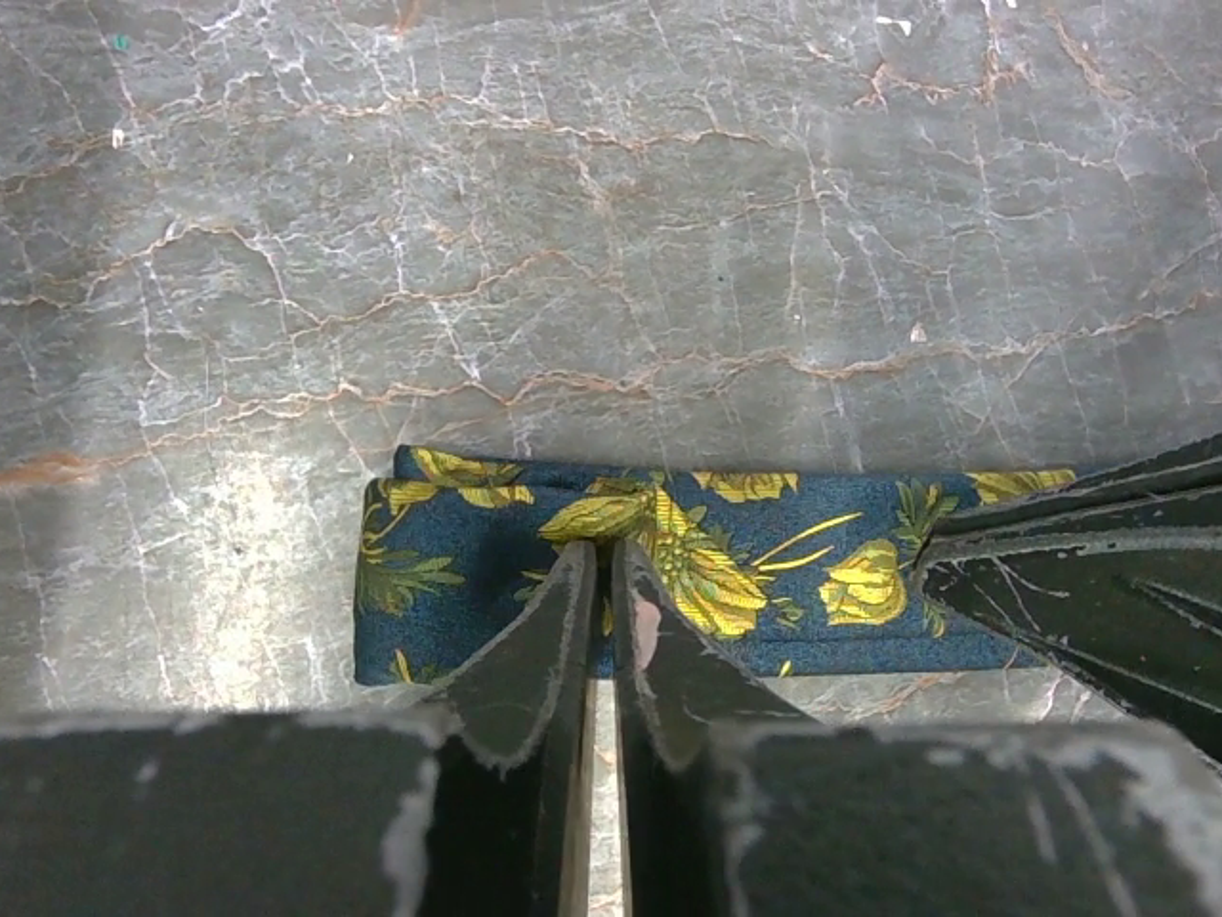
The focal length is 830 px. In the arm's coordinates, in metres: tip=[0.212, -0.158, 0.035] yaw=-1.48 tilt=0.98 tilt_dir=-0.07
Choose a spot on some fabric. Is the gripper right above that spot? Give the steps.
Fabric: at (783, 549)
Going straight down, the gripper lands at: (576, 559)
Error right in the image ≈ 0.040 m
Error up in the image ≈ 0.002 m
Image right, in the arm's axes = (cos(yaw), sin(yaw)) = (cos(-1.48), sin(-1.48)) = (0.091, -0.996)
Image up, in the arm's axes = (-sin(yaw), cos(yaw)) = (0.996, 0.091)
Move = error right × image right + error up × image up = 0.040 × (0.091, -0.996) + 0.002 × (0.996, 0.091) = (0.006, -0.040) m
Target = tip + move = (0.212, -0.158) + (0.006, -0.040) = (0.218, -0.198) m
Distance to move = √(0.006² + (-0.040)²) = 0.040 m
Lined up (within 0.02 m)? 0.040 ≥ 0.02, so no
